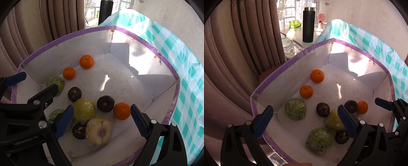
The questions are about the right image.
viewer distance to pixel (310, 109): 8.3 in.
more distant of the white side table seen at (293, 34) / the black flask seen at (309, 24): The white side table.
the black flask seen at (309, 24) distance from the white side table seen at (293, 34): 9.3 in.
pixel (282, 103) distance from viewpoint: 8.2 in.
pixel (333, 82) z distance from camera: 10.4 in.
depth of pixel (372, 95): 8.7 in.
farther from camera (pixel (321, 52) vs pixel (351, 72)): Pixel (351, 72).
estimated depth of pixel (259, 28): 16.0 in.
